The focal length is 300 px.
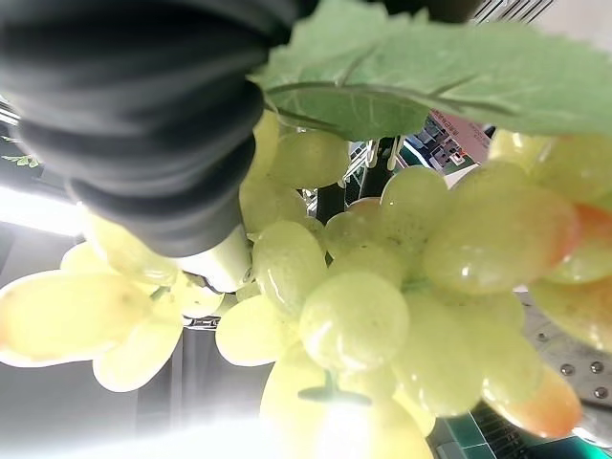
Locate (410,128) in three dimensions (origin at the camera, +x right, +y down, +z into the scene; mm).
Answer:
(39, -38, 100)

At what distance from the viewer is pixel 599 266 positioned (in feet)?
0.222

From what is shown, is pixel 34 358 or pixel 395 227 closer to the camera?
pixel 34 358

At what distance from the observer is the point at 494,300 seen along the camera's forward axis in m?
0.080

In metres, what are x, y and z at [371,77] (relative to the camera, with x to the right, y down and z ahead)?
(0.016, -0.034, 0.061)

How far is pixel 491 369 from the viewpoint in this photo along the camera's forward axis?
0.076m

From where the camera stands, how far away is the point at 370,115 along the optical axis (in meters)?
0.096

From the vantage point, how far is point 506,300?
81mm

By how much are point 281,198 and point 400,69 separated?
0.059m

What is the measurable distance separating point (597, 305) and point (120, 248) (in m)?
0.118

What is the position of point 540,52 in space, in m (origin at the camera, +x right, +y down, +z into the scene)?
(0.042, -0.033, 0.051)

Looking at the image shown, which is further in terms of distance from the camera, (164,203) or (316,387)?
(316,387)

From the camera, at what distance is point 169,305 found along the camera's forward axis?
89 millimetres

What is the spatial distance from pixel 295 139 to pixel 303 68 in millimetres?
42

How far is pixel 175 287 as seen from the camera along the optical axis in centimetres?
8.9

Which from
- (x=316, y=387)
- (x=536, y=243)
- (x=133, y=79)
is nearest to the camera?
(x=133, y=79)

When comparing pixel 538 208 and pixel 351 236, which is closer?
pixel 538 208

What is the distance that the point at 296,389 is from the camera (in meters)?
0.091

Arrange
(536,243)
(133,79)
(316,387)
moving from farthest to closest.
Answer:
(316,387), (536,243), (133,79)

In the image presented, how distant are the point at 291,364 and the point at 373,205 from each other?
0.058 meters

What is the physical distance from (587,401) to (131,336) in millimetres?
259

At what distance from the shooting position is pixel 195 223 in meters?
0.064

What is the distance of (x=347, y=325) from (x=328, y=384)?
0.090 feet
